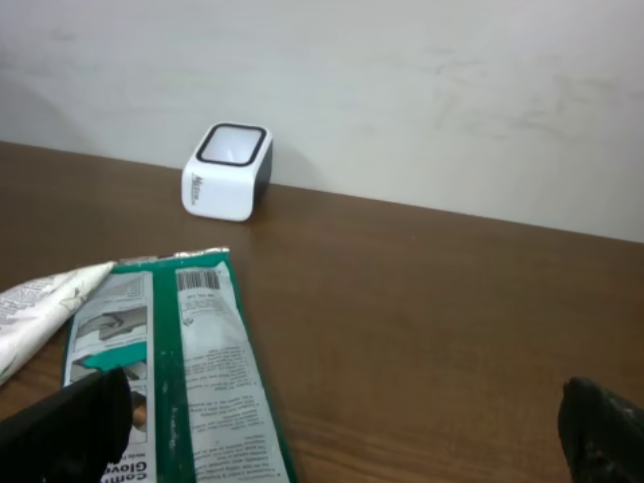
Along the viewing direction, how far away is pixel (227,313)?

36.9 centimetres, roughly.

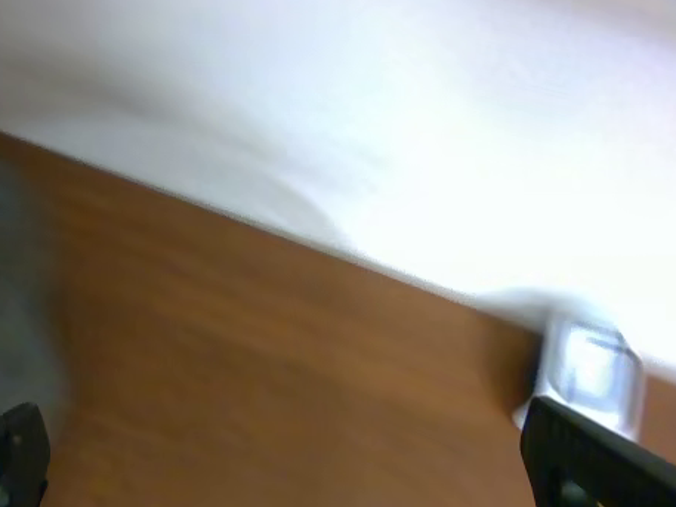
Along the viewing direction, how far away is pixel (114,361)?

47.0 centimetres, roughly.

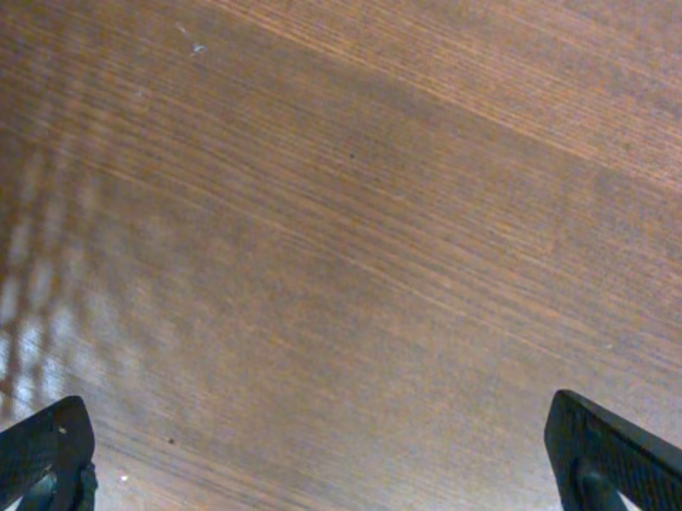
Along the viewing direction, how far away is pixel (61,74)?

25.2 centimetres, roughly.

